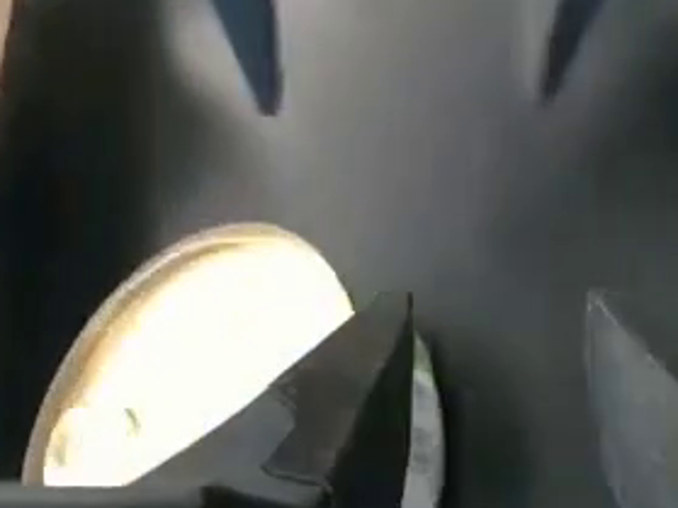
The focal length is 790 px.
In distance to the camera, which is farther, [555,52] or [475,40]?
[475,40]

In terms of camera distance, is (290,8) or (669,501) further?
(290,8)

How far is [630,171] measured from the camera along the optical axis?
15.6cm

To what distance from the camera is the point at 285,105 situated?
228 mm

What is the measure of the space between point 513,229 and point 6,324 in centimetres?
18.7

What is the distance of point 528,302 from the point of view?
6.36 inches

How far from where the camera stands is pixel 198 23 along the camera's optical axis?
0.271 m

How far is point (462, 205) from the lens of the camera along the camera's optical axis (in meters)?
0.179

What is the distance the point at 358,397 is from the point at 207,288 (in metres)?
0.105

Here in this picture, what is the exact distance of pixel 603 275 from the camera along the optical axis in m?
0.153

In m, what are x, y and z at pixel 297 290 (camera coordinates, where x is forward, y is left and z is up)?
(0.157, 0.008, -0.007)

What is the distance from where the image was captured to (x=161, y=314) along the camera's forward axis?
0.180 m

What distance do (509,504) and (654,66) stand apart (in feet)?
0.310

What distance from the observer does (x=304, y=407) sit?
73 mm

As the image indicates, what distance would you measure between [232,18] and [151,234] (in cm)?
12.1

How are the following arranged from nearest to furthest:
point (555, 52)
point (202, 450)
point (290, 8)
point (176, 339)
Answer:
point (202, 450)
point (555, 52)
point (176, 339)
point (290, 8)

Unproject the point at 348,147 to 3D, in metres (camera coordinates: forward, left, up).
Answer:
(0.208, -0.003, 0.028)

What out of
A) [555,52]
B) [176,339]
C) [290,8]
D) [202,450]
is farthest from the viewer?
[290,8]

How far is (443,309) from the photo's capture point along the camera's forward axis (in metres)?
0.174

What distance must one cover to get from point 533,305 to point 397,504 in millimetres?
79

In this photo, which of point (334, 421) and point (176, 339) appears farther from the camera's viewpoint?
point (176, 339)

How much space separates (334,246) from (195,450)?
0.135m

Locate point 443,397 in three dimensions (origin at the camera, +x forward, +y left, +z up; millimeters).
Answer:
(168, -22, -30)
